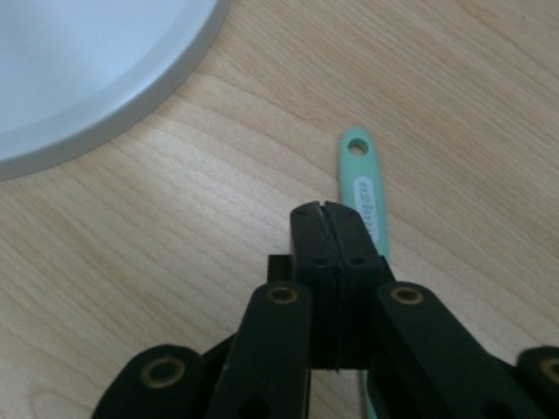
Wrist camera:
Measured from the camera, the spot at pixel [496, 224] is 138 mm away.
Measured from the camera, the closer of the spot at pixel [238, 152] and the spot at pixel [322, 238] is the spot at pixel [322, 238].
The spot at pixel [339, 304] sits 79 mm from the camera.
